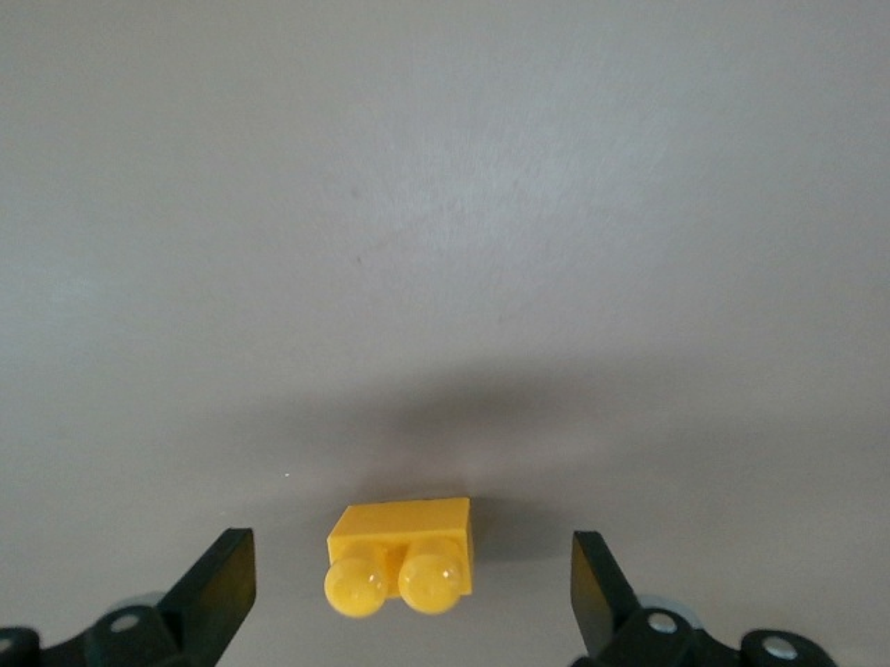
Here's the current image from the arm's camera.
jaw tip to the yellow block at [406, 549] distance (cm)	7.9
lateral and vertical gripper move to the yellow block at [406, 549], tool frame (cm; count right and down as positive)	[-0.9, 3.6]
